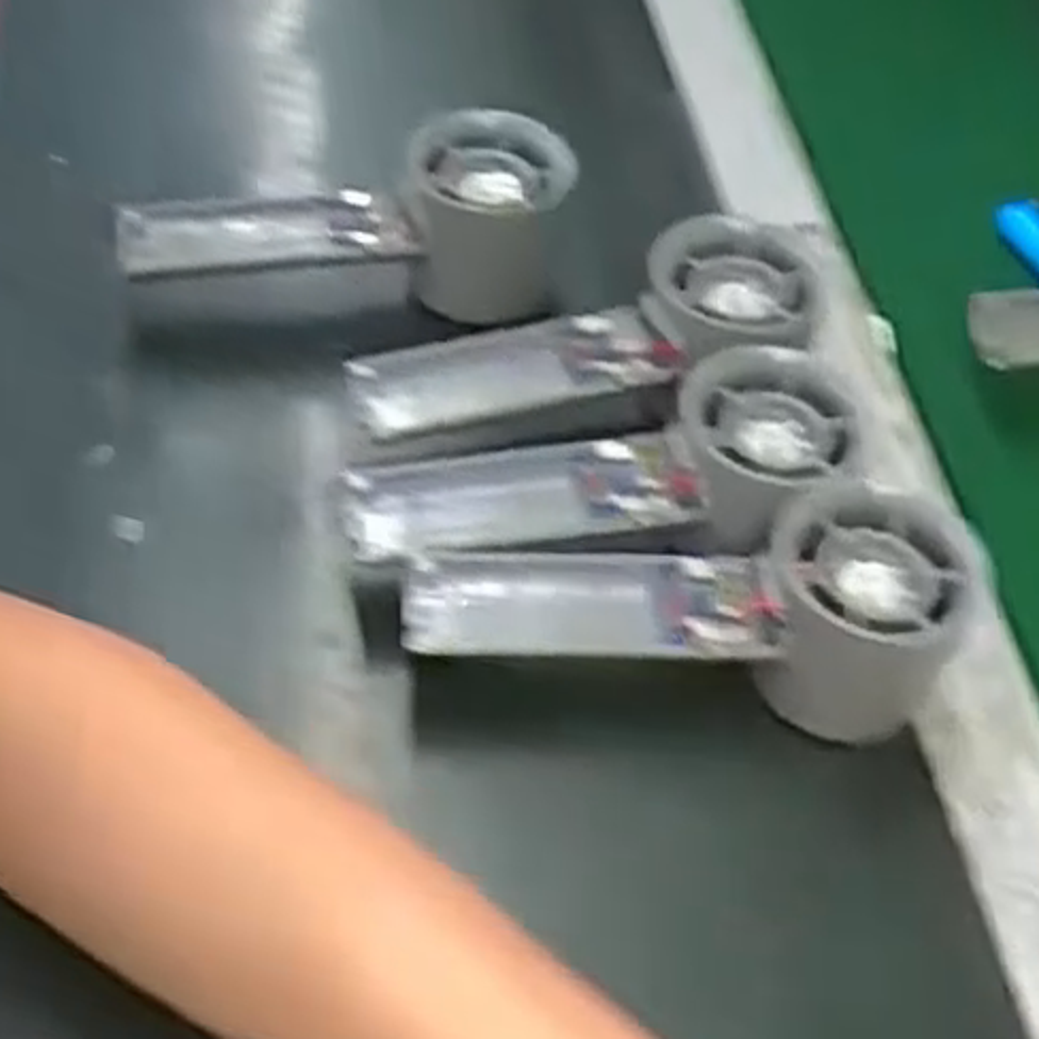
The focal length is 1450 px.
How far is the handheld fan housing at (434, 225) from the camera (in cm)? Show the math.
Edge pixels: (116, 210), (547, 268)
Actual size ≈ 16.0 cm
Size in the image = √((547 − 116)² + (268 − 210)²) = 435 px
Distance = focal length × actual size / size in the image = 1450 × 16.0 / 435 = 53.3 cm
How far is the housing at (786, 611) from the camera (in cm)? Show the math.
Edge pixels: (406, 563), (935, 675)
Actual size ≈ 15.9 cm
Size in the image = √((935 − 406)² + (675 − 563)²) = 541 px
Distance = focal length × actual size / size in the image = 1450 × 15.9 / 541 = 42.6 cm
